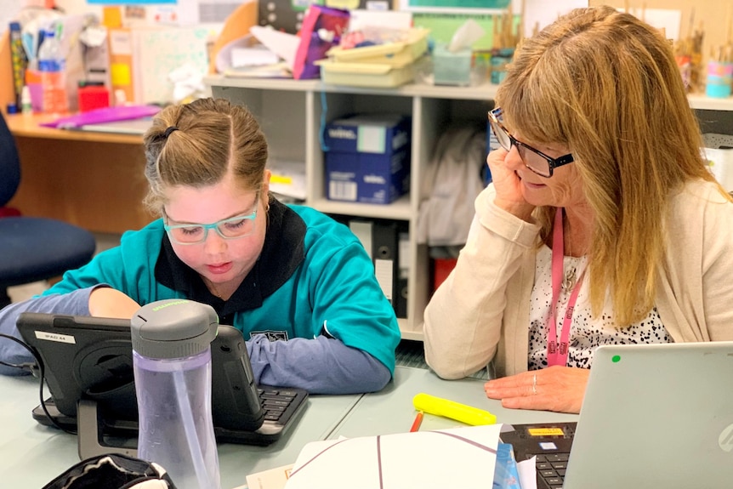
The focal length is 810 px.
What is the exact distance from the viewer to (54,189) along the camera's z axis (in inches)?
144

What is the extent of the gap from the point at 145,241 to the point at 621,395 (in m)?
0.90

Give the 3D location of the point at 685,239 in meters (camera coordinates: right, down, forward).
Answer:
(0.50, -0.01, 1.28)

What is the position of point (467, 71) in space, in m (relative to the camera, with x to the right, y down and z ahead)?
(0.31, -0.54, 2.53)

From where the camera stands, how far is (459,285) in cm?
139

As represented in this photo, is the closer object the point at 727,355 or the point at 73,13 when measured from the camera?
the point at 727,355

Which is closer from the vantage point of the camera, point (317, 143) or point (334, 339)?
point (334, 339)

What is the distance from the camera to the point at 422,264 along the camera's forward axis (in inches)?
111

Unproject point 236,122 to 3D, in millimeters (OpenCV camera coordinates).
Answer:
(-220, -206, 1377)

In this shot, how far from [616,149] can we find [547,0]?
4.53ft

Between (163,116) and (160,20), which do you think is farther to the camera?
(160,20)

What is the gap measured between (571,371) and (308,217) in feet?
1.81

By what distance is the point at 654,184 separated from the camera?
1.26 m

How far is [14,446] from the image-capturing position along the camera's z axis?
1.14m

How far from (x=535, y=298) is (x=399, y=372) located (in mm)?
277

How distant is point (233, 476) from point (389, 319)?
0.41 m

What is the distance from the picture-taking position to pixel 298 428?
1182 mm

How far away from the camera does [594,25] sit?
1248mm

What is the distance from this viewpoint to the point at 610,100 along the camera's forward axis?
1.21 m

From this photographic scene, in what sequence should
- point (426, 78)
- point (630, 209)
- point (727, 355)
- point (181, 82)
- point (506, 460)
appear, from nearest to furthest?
point (727, 355), point (506, 460), point (630, 209), point (426, 78), point (181, 82)

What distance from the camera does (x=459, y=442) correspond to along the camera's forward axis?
955 millimetres

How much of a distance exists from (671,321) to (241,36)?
6.77ft

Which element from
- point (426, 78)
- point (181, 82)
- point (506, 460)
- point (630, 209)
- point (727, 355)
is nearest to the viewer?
point (727, 355)
